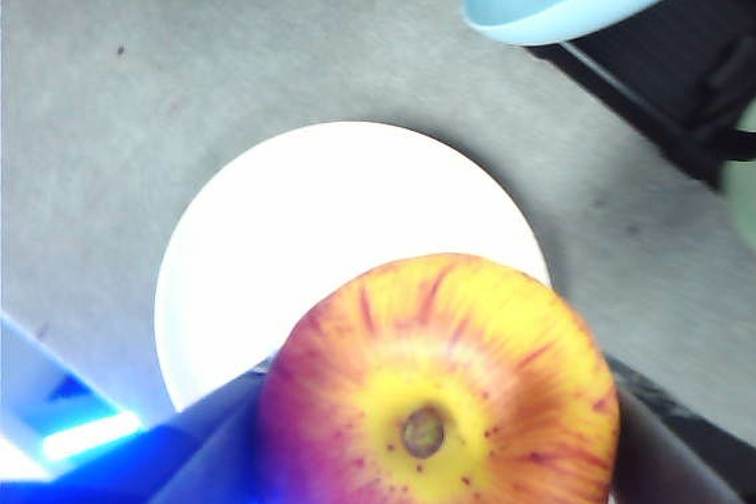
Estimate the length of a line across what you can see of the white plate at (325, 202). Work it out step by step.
Physical size ≈ 18.2 cm
Opposite edges: (155, 298), (494, 181)
Size in pixels = √((494 - 155)² + (298 - 181)²) = 359 px
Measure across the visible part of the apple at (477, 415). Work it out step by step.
Physical size ≈ 5.9 cm
Opposite edges: (258, 415), (617, 415)
Size in pixels = 617 - 258 = 359 px
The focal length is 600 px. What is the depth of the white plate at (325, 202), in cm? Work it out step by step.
Depth = focal length · physical size / size in pixels = 600 · 18.2 / 359 = 30.4 cm
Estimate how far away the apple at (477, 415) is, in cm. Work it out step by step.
Depth = focal length · physical size / size in pixels = 600 · 5.9 / 359 = 9.9 cm
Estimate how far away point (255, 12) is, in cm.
33.6
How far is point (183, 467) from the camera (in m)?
0.08
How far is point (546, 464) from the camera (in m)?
0.09
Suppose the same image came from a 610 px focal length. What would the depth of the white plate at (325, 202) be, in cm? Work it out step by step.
Depth = focal length · physical size / size in pixels = 610 · 18.2 / 359 = 30.9 cm
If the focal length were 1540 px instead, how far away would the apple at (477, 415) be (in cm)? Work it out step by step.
Depth = focal length · physical size / size in pixels = 1540 · 5.9 / 359 = 25.3 cm
